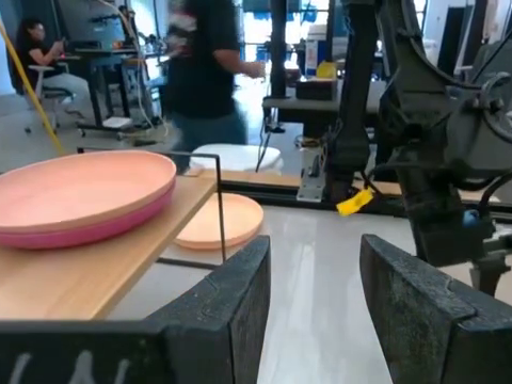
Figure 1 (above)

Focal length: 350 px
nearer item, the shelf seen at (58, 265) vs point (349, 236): shelf seen at (58, 265)
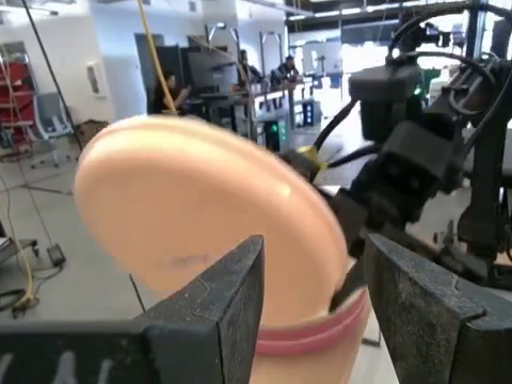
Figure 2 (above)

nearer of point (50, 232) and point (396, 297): point (396, 297)
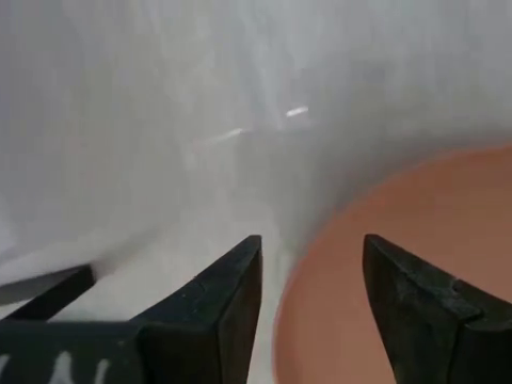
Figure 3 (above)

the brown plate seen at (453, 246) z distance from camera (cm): 13.4
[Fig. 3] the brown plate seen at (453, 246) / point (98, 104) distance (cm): 16.6
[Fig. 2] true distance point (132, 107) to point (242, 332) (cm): 617.1
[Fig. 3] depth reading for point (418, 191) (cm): 13.1
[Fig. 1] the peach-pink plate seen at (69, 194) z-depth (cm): 40.2
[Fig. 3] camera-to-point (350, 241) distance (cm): 14.2
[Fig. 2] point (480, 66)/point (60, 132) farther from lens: point (60, 132)
